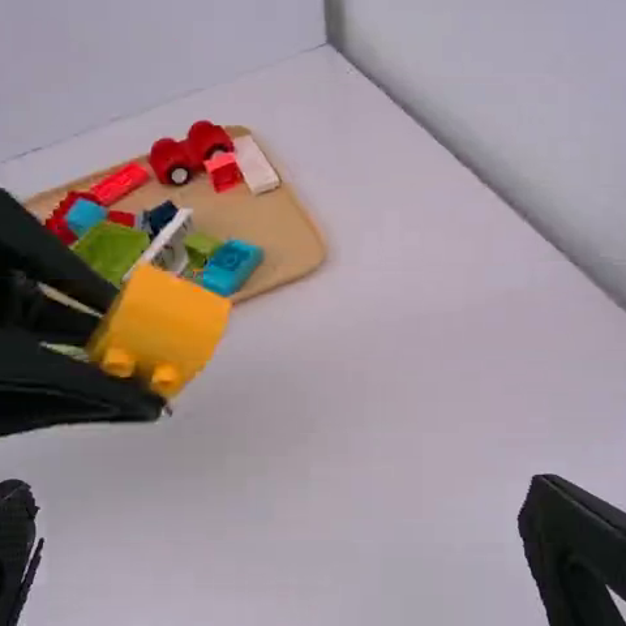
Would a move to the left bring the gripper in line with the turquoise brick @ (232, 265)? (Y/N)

Y

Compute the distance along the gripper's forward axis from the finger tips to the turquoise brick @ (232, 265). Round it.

~37 cm

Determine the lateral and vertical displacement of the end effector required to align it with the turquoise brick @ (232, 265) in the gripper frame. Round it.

left: 4 cm, then down: 9 cm

